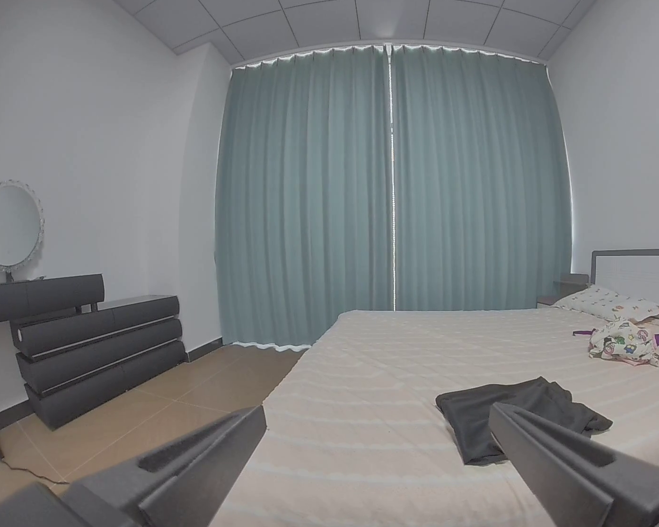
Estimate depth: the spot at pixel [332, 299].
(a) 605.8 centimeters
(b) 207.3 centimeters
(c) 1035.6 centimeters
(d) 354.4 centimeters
b
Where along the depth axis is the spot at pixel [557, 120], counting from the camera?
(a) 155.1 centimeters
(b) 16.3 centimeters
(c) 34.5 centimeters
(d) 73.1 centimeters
a
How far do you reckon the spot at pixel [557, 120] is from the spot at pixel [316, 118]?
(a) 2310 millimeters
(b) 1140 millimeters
a
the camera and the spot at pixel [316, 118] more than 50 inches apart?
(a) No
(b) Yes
b
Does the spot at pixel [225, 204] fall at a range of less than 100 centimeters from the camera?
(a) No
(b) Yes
a
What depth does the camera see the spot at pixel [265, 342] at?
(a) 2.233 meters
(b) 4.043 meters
a
